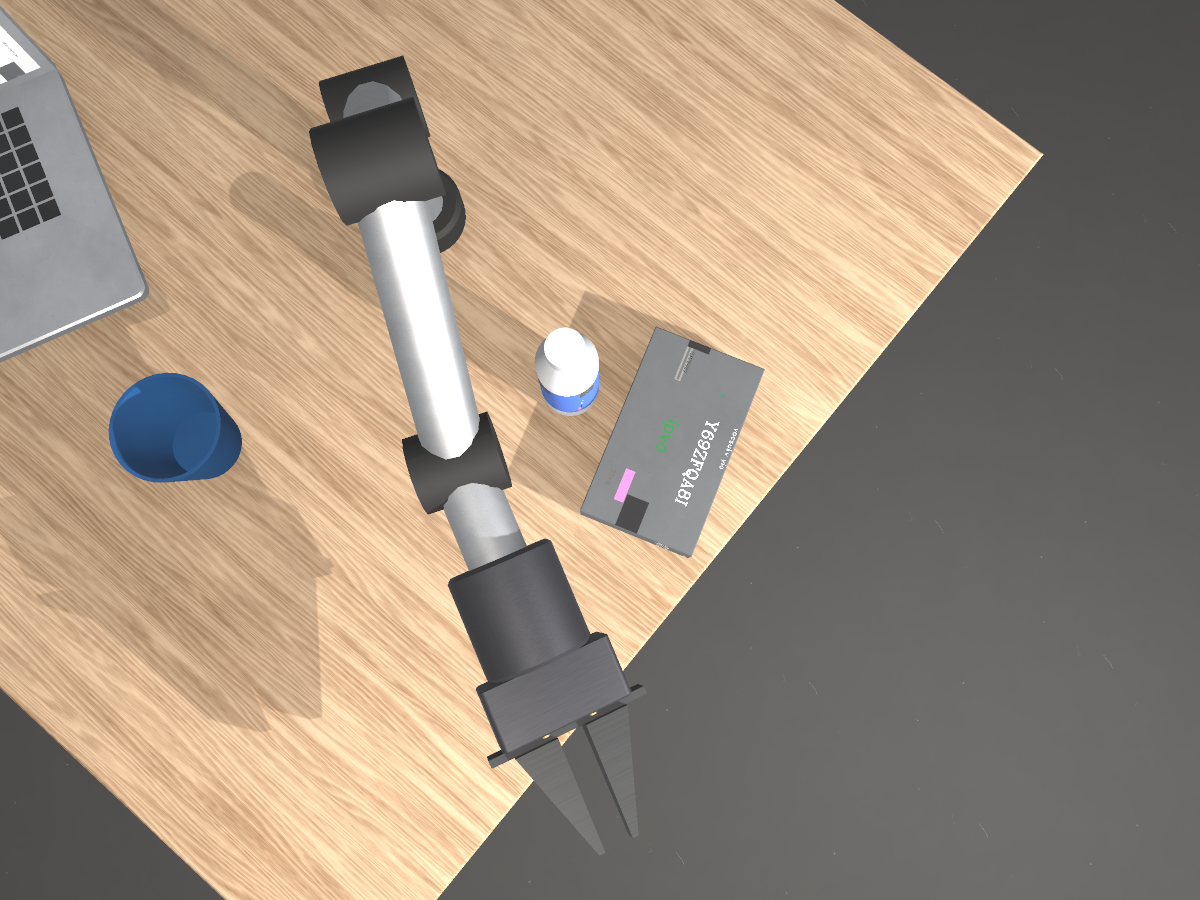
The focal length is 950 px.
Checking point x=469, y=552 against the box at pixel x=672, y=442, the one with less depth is point x=469, y=552.
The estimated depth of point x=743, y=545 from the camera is 1.467 m.
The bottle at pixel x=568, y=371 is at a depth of 0.695 m.
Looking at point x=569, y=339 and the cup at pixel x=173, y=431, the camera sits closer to point x=569, y=339.
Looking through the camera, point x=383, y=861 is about 0.752 m away.
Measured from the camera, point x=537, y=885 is 1.388 m away.
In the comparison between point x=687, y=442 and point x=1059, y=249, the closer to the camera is point x=687, y=442.
